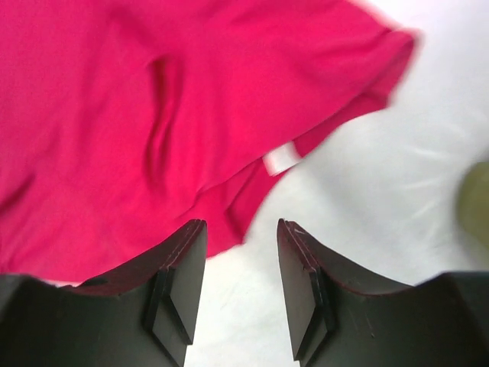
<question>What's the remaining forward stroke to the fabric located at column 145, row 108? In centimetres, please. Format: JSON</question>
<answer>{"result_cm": 13.8}</answer>
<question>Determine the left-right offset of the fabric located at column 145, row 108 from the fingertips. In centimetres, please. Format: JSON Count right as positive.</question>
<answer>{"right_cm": -8.3}</answer>
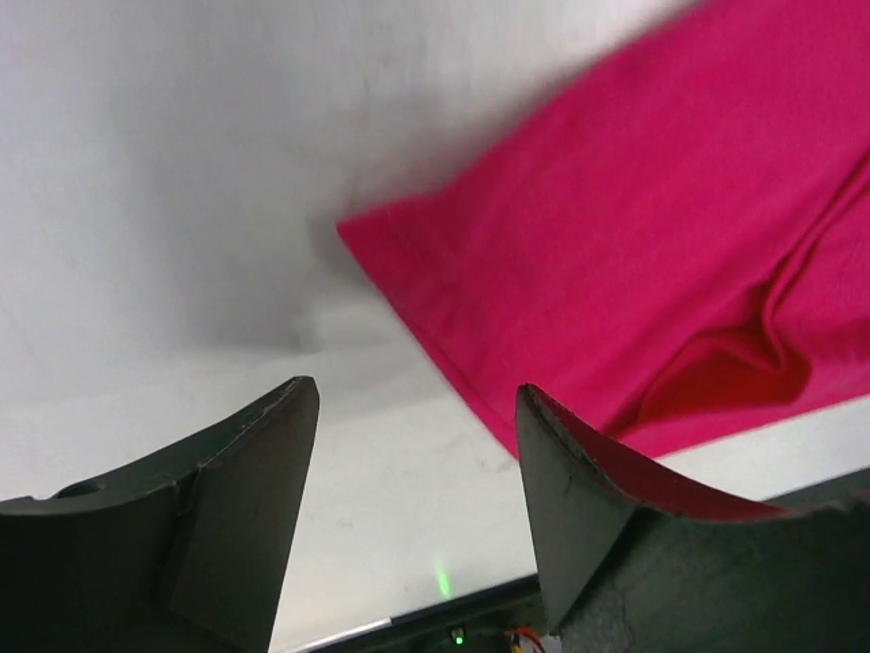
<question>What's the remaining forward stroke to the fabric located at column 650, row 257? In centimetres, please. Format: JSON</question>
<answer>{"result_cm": 4.2}</answer>
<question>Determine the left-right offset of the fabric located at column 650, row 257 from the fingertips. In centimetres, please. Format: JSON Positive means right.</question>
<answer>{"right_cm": 7.2}</answer>
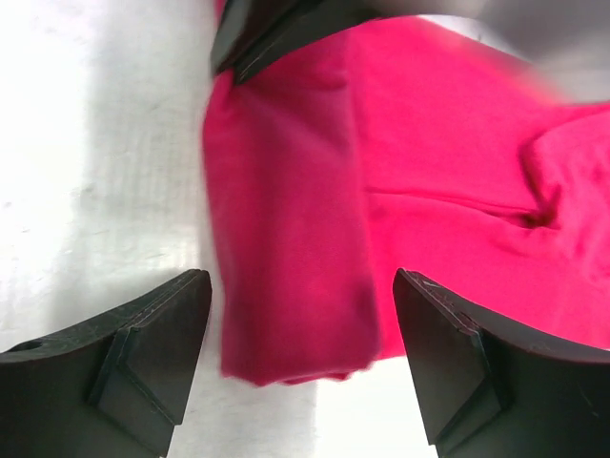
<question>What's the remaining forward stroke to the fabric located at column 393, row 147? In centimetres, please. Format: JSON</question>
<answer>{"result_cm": 9.3}</answer>
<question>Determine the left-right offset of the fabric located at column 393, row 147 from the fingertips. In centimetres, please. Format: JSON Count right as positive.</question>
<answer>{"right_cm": 5.5}</answer>
